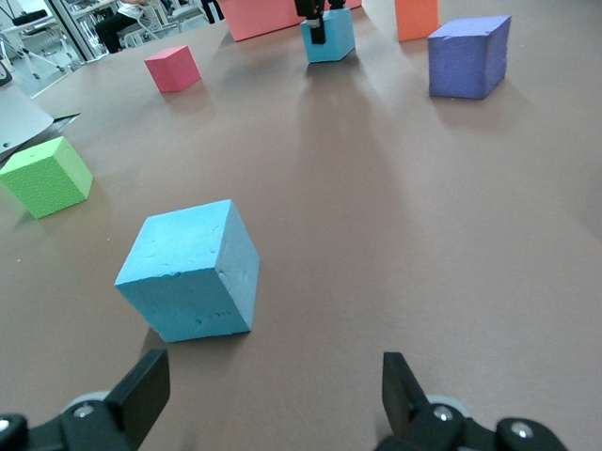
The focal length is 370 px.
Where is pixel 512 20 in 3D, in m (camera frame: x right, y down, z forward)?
(0.300, -0.298, 0.518)

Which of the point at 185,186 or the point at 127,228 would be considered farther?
the point at 185,186

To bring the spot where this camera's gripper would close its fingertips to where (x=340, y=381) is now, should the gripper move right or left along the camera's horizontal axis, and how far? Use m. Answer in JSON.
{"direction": "right", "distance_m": 0.030}

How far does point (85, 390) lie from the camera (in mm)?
222

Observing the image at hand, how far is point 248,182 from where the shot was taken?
14.15 inches

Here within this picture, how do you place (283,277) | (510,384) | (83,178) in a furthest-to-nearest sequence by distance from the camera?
(83,178) → (283,277) → (510,384)

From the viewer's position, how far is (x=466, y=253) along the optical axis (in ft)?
0.748

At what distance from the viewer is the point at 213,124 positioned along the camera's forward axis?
50.1 cm

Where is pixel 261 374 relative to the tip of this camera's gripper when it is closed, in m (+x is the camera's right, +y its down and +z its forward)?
(-0.013, 0.022, 0.037)

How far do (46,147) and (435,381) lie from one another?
46.3cm

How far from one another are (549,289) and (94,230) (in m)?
0.385

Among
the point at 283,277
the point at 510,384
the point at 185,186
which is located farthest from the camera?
the point at 185,186

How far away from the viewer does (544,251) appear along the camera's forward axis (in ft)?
0.705

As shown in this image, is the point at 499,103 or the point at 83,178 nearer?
the point at 499,103

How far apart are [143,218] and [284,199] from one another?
0.482ft

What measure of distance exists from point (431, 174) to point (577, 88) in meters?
0.181

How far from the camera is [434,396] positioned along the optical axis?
0.547ft

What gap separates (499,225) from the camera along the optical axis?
0.782 feet

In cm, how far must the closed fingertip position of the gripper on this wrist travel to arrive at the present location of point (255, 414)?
4.4

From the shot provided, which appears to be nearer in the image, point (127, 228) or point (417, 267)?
point (417, 267)

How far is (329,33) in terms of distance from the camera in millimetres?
542

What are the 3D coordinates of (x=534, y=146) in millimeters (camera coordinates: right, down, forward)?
(187, -65, 291)

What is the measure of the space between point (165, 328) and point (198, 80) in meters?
0.593

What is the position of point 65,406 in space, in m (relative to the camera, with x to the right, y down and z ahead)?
(-0.143, 0.108, 0.216)

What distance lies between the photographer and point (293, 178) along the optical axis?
13.57 inches

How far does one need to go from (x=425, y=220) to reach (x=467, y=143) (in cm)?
10.6

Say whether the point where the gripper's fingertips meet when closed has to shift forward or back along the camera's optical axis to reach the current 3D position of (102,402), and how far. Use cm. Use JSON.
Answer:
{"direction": "back", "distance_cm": 5.3}
